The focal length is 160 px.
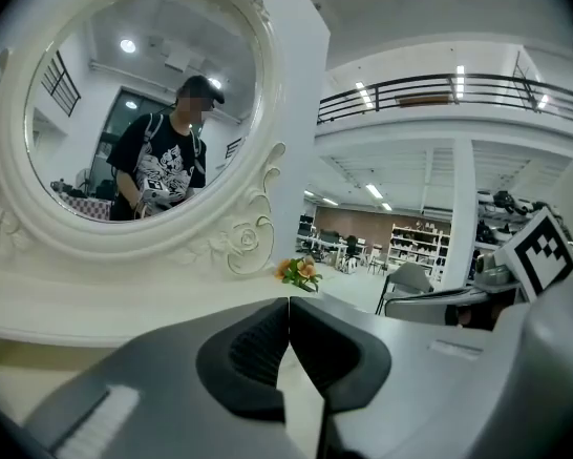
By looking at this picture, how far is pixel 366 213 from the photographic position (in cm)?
517.5

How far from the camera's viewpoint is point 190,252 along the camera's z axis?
0.819ft

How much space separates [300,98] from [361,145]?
2416 millimetres

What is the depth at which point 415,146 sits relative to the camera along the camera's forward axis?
6.016 ft

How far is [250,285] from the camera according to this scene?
32.4cm

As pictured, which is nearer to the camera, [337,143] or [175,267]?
[175,267]

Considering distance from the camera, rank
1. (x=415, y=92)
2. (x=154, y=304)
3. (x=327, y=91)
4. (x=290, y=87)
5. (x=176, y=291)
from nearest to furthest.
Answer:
1. (x=154, y=304)
2. (x=176, y=291)
3. (x=290, y=87)
4. (x=415, y=92)
5. (x=327, y=91)

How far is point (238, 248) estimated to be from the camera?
11.65 inches

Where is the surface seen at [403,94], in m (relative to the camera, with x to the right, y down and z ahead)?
(2.107, -2.430, 1.873)

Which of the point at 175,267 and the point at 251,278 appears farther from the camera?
the point at 251,278

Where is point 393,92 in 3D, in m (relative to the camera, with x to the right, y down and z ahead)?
(1.960, -2.507, 1.983)

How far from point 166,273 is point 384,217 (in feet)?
19.71

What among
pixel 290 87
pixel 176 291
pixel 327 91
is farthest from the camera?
pixel 327 91

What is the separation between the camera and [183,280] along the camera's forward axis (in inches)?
9.69

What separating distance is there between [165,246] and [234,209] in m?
0.14

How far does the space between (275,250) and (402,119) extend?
2662 millimetres

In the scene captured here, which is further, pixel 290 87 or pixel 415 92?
pixel 415 92

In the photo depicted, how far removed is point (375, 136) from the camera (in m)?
2.02

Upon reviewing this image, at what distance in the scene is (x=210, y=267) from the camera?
279 millimetres

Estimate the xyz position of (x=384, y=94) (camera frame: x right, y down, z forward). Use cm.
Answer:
(183.5, -253.3, 208.3)

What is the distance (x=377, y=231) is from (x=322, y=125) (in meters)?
4.07

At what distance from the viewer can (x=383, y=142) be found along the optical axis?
6.527 feet

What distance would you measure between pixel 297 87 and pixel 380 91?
3276 mm
